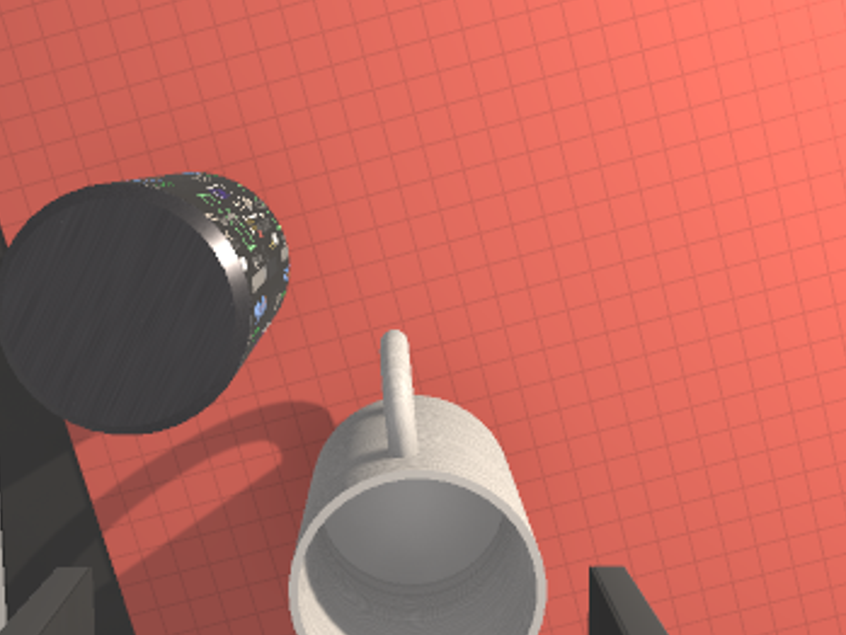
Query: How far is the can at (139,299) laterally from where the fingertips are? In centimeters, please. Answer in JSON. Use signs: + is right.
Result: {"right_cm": -6}
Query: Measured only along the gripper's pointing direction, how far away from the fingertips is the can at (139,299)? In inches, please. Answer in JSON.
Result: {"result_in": 4}
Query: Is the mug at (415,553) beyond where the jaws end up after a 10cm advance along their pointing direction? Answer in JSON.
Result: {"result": true}
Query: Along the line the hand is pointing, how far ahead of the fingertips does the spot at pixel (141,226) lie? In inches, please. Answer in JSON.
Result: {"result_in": 4}
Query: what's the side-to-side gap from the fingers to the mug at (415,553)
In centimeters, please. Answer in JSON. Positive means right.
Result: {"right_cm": 2}
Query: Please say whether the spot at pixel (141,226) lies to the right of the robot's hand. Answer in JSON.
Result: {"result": false}
